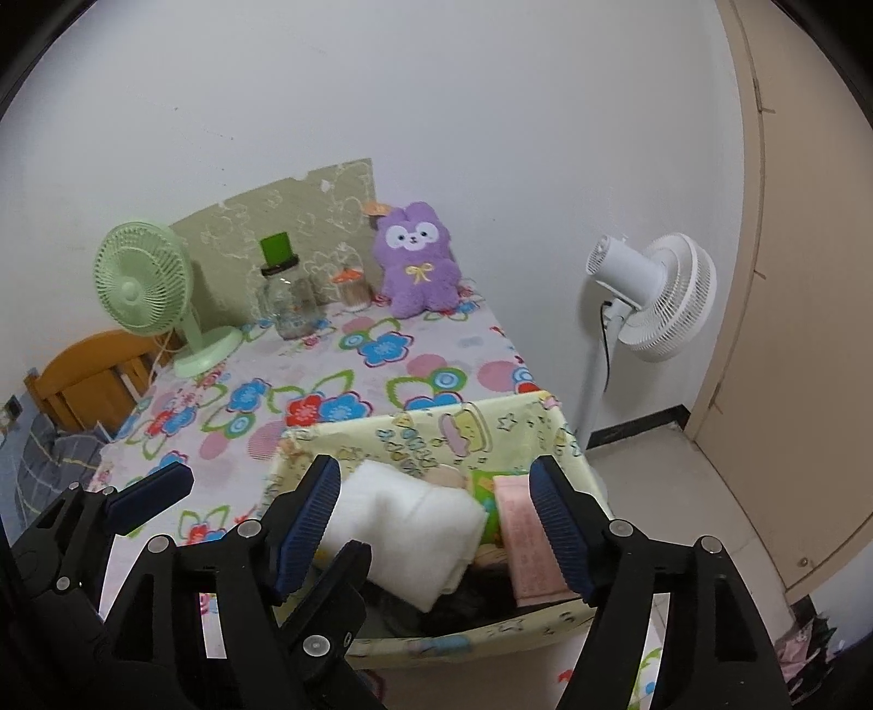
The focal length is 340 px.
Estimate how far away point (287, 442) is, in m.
0.220
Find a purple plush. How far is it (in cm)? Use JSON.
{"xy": [423, 274], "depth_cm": 54.3}
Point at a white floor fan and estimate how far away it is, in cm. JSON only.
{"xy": [662, 287], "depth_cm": 53.4}
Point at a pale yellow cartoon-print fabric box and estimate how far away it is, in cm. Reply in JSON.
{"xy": [492, 435], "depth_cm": 23.7}
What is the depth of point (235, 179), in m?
0.503
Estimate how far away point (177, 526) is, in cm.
26.4
